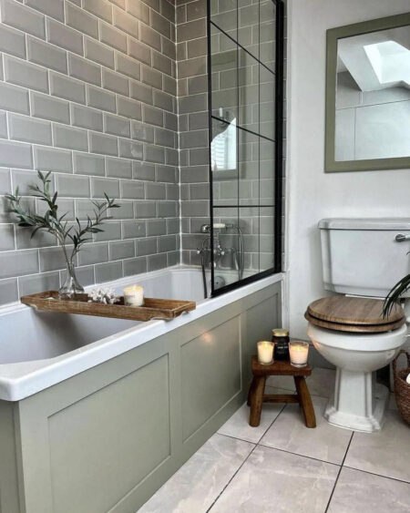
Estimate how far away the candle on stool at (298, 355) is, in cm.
209.6
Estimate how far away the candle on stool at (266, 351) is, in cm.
213.5
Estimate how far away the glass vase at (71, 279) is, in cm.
193.2
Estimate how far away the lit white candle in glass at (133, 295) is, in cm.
174.6
